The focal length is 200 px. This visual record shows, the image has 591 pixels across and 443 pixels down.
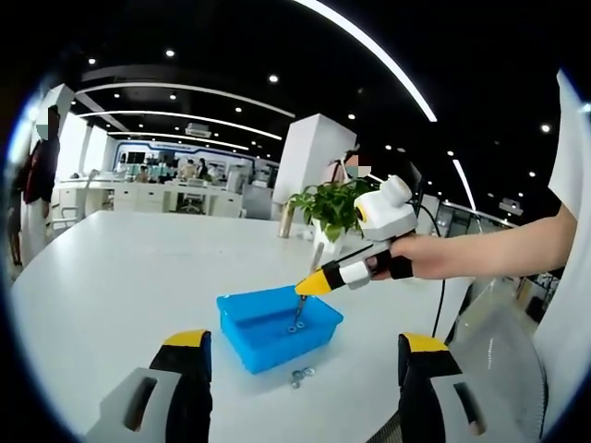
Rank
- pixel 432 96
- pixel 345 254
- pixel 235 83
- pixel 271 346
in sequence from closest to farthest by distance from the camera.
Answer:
pixel 271 346, pixel 345 254, pixel 432 96, pixel 235 83

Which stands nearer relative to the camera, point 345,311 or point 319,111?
point 345,311

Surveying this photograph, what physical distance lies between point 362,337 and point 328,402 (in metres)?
0.171

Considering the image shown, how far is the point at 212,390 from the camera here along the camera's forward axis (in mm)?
159

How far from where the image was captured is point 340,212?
2.468 ft

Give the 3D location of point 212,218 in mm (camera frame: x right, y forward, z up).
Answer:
(-530, 1002, 121)

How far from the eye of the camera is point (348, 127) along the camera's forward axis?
316.3 cm

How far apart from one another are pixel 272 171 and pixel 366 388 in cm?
533.9

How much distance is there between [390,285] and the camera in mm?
616

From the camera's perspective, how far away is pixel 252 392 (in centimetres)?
17.6

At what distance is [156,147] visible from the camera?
11.763 ft

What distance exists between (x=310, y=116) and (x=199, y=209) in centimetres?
311.0

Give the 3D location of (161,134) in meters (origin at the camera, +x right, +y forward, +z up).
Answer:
(-4.077, 3.695, 2.950)

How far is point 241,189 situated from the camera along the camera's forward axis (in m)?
3.162

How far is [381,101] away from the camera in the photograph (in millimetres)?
2118

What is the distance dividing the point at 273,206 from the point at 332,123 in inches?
68.61

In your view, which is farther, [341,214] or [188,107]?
[188,107]

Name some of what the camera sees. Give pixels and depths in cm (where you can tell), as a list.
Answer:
- small washer (297, 325): 32.8 cm
- potted plant (332, 206): 73.2 cm
- blue container (278, 327): 31.2 cm
- thin tweezers (300, 307)
- white table (112, 287)
